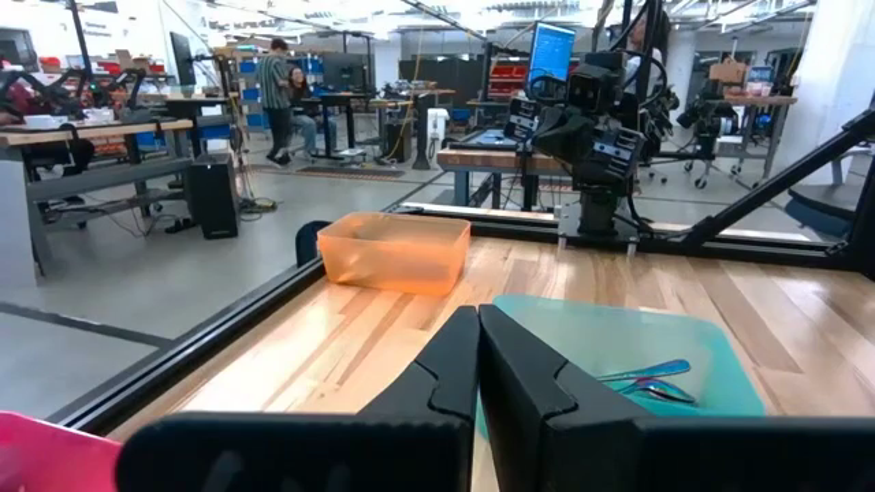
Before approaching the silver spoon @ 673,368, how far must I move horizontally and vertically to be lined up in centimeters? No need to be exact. 18 to the right and 16 down
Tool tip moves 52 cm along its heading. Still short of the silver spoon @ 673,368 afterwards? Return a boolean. False
